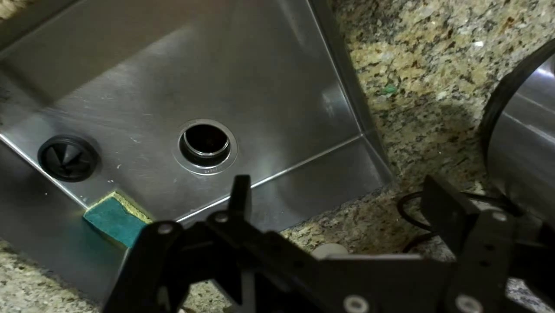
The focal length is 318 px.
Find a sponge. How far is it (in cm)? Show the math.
Position in the image: (115, 221)
Endpoints: (104, 234), (129, 202)
Size in the image = sqrt((129 - 104)^2 + (234 - 202)^2) = 41 px
Real size ≈ 8.0 cm
Distance from the camera = focal length * real size / size in the image = 318 * 8.0 / 41 = 62.0 cm
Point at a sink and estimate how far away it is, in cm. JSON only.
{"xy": [269, 87], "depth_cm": 54.2}
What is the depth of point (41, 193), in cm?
54.5
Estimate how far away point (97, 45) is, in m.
0.474
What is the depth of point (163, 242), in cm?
10.0
